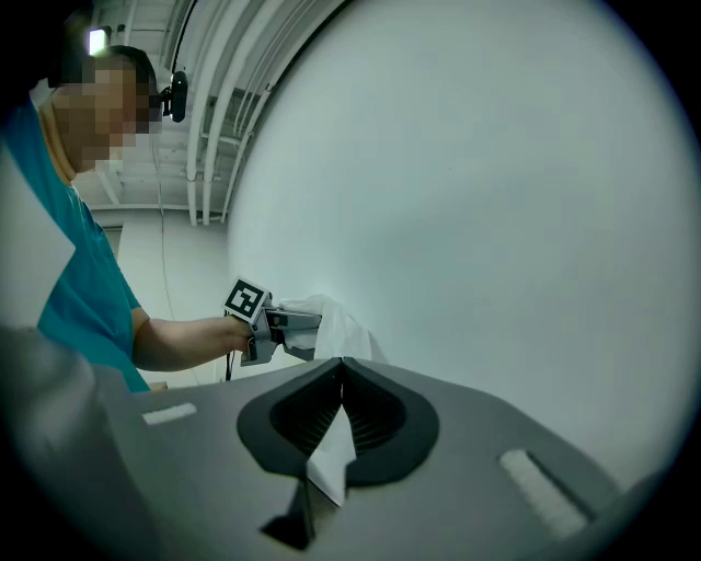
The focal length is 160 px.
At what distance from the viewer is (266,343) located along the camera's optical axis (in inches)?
10.62

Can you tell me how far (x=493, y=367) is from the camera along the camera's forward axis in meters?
0.146

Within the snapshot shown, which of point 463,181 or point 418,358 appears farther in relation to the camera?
point 418,358

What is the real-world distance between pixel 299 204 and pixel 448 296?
16.81 inches

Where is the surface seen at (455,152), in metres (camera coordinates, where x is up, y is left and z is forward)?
(0.161, -0.135, 0.162)

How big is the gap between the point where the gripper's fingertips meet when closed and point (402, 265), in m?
0.165

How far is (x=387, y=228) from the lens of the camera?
0.244 m

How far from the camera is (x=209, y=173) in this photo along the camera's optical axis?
1.097m

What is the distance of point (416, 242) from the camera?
0.213 m

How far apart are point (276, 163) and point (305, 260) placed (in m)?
0.493

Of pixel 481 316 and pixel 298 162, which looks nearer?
pixel 481 316

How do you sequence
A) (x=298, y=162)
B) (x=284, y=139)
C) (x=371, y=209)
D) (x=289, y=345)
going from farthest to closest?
(x=284, y=139) → (x=298, y=162) → (x=289, y=345) → (x=371, y=209)

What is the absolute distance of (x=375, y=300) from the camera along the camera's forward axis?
26.8 centimetres

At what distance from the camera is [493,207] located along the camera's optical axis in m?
0.142

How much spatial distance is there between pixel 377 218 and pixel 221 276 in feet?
7.836

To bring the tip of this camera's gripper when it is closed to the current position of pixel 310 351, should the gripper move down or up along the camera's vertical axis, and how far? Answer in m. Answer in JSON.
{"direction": "down", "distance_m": 0.080}

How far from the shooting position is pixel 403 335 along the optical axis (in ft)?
0.766

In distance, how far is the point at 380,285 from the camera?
25.9 centimetres

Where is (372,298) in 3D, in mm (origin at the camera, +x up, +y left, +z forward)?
(-34, -38, 271)

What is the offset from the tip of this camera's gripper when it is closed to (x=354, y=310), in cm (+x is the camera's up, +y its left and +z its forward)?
(-0.8, -1.5, 19.6)

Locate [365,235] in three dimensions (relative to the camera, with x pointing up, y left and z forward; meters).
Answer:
(0.073, -0.026, 0.276)

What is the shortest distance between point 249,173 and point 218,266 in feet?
4.870

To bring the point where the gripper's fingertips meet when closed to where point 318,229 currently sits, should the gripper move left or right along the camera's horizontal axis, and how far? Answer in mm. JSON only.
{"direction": "left", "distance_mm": 67}

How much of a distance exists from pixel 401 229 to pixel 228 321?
33.1 centimetres

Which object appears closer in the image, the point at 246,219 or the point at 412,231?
the point at 412,231

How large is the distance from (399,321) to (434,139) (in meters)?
0.269

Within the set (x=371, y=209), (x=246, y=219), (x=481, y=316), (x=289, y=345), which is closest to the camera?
(x=481, y=316)
